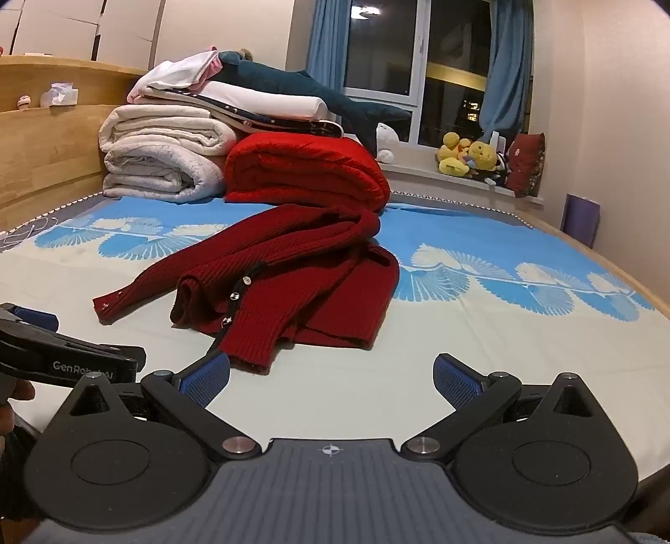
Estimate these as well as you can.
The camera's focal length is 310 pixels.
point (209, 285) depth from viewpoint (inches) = 14.9
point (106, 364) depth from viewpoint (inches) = 4.9
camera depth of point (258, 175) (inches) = 39.3
